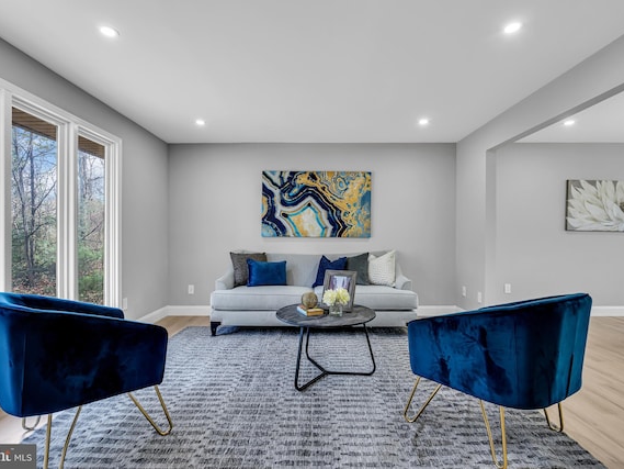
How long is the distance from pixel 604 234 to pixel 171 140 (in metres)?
6.01

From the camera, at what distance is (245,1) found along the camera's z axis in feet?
5.77

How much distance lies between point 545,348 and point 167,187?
4473 mm

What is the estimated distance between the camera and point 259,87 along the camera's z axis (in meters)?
2.80

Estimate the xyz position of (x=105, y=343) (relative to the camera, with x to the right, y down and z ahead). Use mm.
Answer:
(-967, 509, 1528)

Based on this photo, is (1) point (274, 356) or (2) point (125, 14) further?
(1) point (274, 356)

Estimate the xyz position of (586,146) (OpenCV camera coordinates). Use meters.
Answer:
(3.75, -1.20, 4.48)

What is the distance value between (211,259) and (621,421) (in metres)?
4.23

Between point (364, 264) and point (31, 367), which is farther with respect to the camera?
point (364, 264)

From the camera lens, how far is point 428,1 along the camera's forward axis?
175 cm

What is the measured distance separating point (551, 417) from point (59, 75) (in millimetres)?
4277

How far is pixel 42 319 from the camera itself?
1360 millimetres

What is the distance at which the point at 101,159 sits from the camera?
330 cm

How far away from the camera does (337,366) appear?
2704 mm

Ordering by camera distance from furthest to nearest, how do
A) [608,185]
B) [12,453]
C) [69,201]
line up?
[608,185] → [69,201] → [12,453]

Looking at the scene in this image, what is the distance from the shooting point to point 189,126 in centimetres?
382

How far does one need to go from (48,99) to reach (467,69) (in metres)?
3.22

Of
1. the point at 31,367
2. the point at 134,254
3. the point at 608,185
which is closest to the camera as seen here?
the point at 31,367

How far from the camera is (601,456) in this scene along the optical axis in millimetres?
1647

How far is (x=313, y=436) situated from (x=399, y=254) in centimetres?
312

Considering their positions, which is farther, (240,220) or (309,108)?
(240,220)

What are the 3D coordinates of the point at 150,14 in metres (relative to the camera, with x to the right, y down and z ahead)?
(-0.92, -1.25, 1.86)

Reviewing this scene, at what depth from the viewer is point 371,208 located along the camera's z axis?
4.52 m
